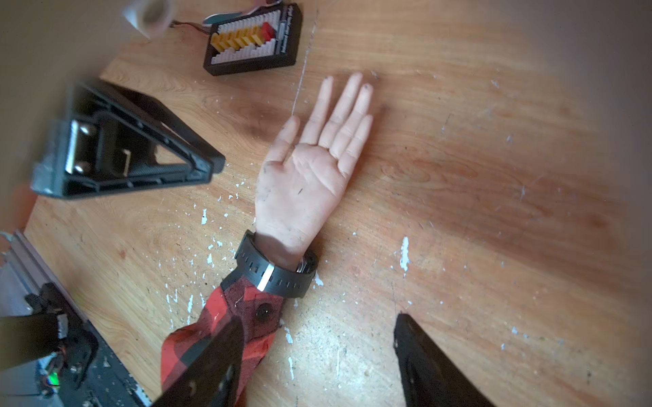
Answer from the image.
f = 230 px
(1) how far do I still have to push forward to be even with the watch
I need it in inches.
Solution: 3.0
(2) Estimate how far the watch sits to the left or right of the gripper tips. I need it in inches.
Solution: 1.5 to the left
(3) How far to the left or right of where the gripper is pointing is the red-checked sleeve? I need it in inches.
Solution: 2.6 to the left
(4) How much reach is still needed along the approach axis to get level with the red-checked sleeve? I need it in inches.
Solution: 2.9
